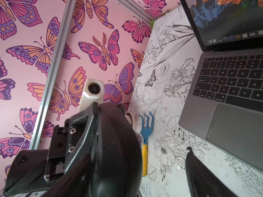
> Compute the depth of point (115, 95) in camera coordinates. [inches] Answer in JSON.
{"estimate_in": 26.7}
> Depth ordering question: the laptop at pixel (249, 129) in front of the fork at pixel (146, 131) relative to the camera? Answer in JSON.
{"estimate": true}
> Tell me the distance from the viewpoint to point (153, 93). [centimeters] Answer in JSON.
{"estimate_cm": 47.5}
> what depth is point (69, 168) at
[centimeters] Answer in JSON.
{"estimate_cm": 12.3}
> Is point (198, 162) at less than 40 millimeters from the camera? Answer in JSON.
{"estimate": false}
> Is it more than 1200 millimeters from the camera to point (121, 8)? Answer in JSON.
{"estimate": false}
